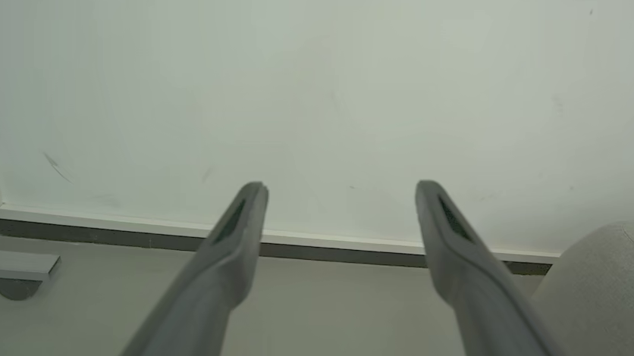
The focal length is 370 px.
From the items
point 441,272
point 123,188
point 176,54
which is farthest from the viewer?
point 123,188

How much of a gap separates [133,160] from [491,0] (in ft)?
2.218

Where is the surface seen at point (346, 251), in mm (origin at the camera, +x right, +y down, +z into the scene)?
(67, 163, 827)

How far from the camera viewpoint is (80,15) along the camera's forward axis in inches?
21.47

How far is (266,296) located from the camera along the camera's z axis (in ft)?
2.394

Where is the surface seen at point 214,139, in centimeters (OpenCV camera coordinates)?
(-18.3, -6.9, 66.5)

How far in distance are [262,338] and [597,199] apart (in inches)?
30.88

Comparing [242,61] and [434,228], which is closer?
[434,228]

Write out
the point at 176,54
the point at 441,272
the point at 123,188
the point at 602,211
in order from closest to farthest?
the point at 441,272, the point at 176,54, the point at 123,188, the point at 602,211

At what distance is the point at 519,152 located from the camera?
72.5 centimetres

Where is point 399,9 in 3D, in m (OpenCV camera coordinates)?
(0.131, -0.270, 0.570)

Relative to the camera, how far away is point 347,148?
27.31 inches

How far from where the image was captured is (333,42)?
590 millimetres

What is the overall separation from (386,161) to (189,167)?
1.227ft

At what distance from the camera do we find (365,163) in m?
0.714

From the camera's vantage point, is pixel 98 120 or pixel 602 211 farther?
pixel 602 211

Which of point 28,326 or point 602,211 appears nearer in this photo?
point 28,326

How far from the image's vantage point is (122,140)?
65.4 cm

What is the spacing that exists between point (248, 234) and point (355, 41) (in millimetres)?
559

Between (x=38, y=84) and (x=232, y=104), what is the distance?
1.022 ft

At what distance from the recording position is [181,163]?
0.686 metres

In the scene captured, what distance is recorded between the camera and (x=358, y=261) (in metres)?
0.846

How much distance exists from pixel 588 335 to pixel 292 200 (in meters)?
0.537
